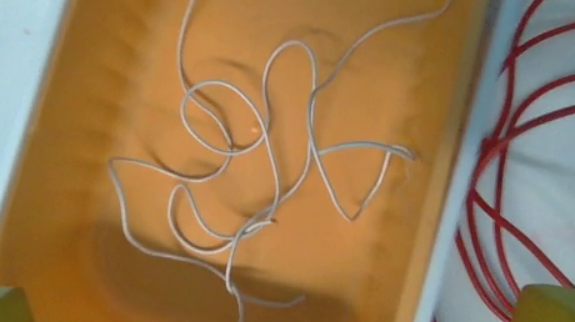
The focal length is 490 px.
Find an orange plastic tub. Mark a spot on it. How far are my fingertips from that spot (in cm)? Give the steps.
Where the fingertips would meet: pixel (271, 313), depth ~ 9.3 cm
Orange plastic tub: pixel (69, 152), depth ~ 22.2 cm
Ahead = object depth - fingertip depth = 22.2 - 9.3 = 12.9 cm
Right of the fingertips ~ -9.0 cm
Down from the fingertips ~ -2.5 cm
Distance = sqrt(ahead**2 + right**2 + down**2) = sqrt(12.9**2 + (-9.0)**2 + (-2.5)**2) = 15.9 cm
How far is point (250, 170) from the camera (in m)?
0.244
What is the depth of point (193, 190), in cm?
24.6
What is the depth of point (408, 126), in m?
0.227
